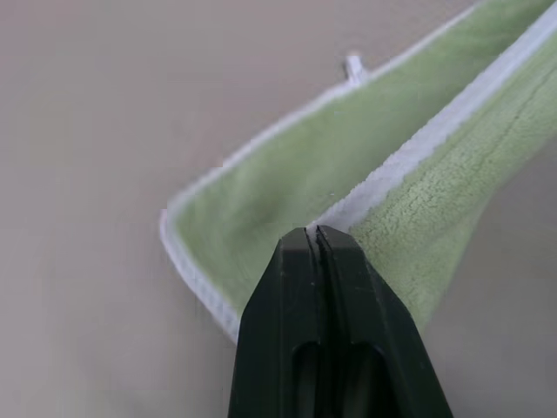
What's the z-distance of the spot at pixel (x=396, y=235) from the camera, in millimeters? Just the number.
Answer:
103
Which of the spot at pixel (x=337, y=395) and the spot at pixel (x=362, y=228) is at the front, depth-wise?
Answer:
spot at pixel (x=337, y=395)
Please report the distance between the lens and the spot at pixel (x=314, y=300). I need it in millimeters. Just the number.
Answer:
64
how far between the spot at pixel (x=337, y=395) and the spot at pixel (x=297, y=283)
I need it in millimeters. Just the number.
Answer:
21
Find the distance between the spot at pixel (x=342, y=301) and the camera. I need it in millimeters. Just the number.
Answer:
63
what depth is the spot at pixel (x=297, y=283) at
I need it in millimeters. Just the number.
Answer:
68
